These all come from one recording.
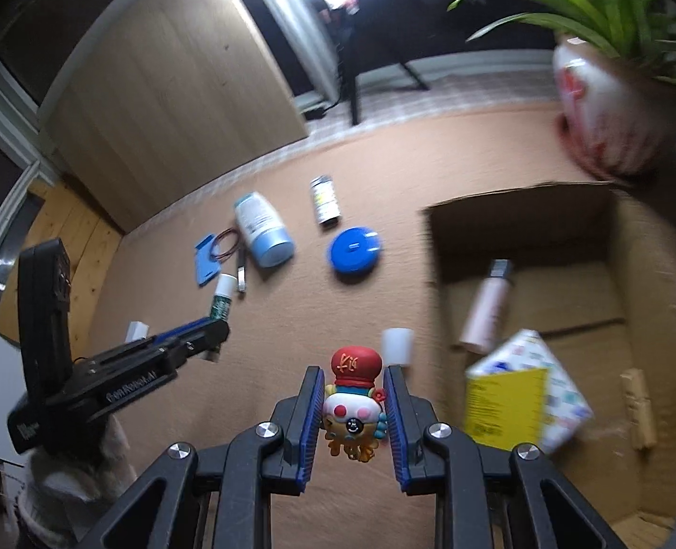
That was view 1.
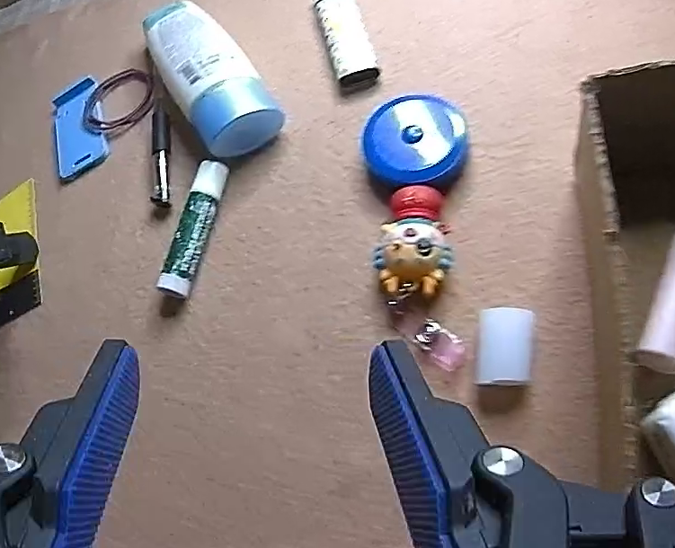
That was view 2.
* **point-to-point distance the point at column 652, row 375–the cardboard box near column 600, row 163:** 8.7 cm.
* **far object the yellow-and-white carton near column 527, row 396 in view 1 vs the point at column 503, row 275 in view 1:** The point at column 503, row 275 in view 1.
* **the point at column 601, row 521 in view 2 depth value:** 7.5 cm.
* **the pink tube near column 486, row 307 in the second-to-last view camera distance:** 18.1 cm.
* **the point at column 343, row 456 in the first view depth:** 19.3 cm.
